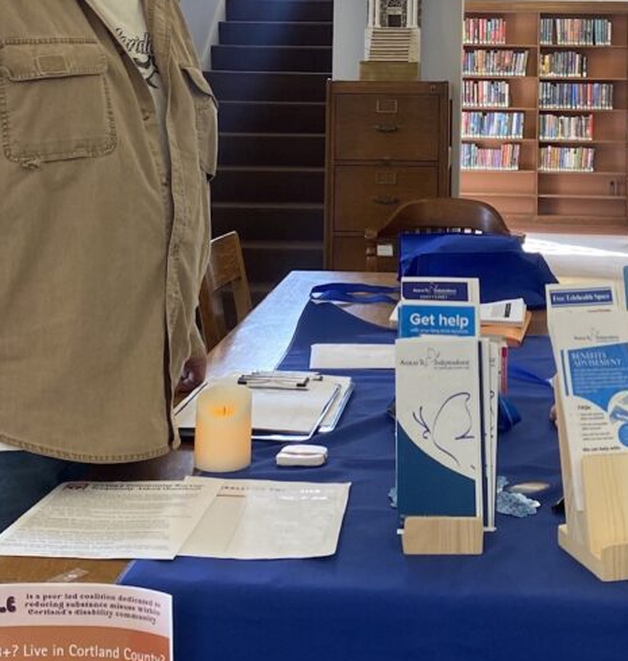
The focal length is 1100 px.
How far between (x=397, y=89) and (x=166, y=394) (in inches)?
139

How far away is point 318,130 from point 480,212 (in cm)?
321

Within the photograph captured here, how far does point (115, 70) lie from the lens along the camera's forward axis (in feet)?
4.67

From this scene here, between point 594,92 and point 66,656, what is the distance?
10492mm

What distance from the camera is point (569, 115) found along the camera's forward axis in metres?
10.9

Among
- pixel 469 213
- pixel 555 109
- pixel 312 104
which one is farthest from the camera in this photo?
pixel 555 109

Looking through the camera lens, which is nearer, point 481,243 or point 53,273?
point 53,273

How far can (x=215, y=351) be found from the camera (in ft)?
7.19

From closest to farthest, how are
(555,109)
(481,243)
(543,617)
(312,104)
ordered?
(543,617) < (481,243) < (312,104) < (555,109)

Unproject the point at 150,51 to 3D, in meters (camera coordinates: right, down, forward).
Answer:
(-0.23, -0.39, 1.55)

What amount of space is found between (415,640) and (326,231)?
3822mm

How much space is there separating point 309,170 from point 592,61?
568 cm

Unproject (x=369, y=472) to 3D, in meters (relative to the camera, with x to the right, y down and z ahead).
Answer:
(0.07, 0.18, 1.44)

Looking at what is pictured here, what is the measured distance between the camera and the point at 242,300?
3128 mm

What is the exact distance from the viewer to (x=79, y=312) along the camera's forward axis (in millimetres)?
1347

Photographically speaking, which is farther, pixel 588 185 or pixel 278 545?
pixel 588 185

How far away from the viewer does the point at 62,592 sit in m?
1.14

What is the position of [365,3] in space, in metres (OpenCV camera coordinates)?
(0.24, -1.56, 5.16)

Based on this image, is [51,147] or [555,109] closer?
[51,147]

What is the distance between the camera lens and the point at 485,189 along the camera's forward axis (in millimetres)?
10945

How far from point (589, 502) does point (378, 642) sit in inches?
9.8

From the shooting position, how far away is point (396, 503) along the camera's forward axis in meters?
1.25

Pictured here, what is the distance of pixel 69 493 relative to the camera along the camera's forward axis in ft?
4.53
